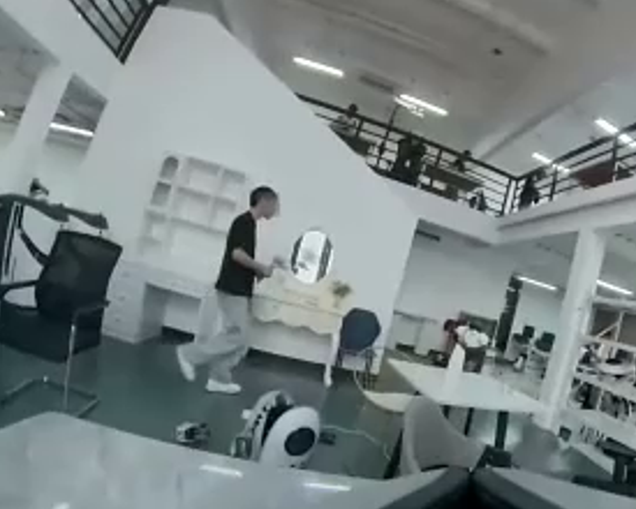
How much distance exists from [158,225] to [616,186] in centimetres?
486.7

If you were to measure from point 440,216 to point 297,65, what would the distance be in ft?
17.909

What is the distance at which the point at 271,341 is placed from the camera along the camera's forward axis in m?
4.021

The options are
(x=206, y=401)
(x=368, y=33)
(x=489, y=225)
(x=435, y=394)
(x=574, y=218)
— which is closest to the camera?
(x=435, y=394)

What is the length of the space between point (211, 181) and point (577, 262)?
4.156 m

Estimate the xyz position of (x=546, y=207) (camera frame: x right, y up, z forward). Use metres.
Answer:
(2.935, 0.722, 3.928)

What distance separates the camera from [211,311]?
12.327ft

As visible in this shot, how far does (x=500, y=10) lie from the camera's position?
508.6cm

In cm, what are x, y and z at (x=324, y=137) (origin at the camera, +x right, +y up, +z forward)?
(3.5, 134.3, 413.7)

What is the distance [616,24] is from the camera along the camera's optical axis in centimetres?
358.9

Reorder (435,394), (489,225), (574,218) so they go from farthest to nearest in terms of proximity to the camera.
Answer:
(489,225) → (574,218) → (435,394)

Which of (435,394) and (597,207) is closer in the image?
(435,394)

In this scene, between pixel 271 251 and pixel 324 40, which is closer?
pixel 271 251

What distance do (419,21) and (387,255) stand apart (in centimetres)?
504.8

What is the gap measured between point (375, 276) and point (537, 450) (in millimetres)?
2601

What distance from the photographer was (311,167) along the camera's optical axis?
4109 mm

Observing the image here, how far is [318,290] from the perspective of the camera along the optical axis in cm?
398.1

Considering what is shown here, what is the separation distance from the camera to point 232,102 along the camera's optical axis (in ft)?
13.526

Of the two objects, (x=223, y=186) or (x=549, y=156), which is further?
(x=549, y=156)

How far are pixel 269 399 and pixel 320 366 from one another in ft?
7.091

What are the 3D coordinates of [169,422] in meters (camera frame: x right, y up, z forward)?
(-1.021, -1.030, 2.238)

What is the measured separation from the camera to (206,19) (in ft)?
13.816

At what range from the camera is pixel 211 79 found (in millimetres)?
4141
